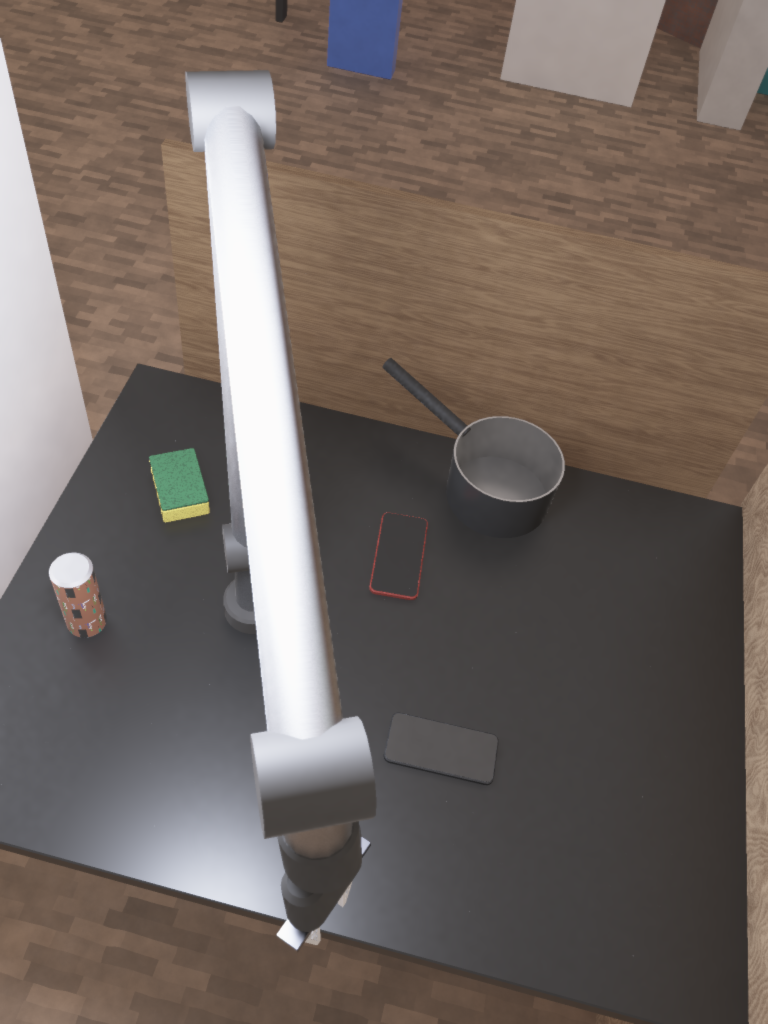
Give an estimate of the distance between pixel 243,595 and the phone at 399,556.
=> 0.8 feet
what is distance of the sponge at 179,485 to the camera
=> 4.6 feet
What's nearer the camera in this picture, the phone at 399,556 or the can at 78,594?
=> the can
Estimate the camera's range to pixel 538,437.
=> 4.8 feet
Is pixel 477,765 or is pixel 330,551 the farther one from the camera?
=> pixel 330,551
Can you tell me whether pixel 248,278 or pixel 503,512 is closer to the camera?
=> pixel 248,278
